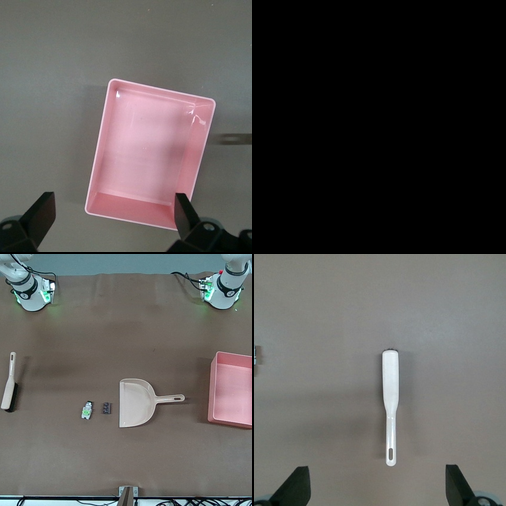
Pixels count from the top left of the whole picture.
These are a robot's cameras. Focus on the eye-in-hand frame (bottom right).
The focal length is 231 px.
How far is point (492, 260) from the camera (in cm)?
56.6
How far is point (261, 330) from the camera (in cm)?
59.2
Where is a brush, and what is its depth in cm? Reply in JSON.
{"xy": [390, 411], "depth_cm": 57.8}
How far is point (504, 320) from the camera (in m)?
0.584
